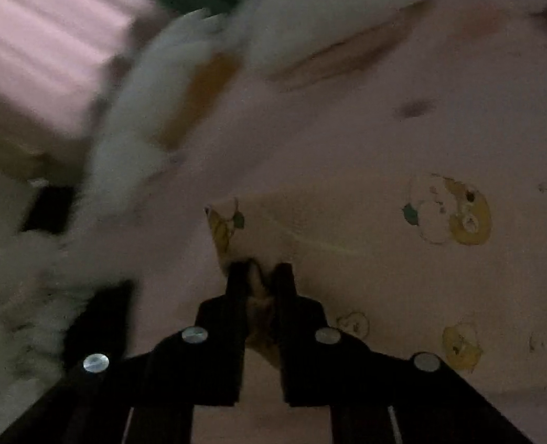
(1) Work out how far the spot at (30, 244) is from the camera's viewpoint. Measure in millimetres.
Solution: 1115 millimetres
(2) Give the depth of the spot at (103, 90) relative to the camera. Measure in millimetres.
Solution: 1200 millimetres
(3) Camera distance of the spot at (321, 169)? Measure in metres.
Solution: 0.360 metres
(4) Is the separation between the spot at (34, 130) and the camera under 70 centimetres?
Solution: nope
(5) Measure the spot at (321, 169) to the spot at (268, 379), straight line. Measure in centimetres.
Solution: 23.2 centimetres
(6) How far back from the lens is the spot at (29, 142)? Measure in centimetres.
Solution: 121.1 centimetres
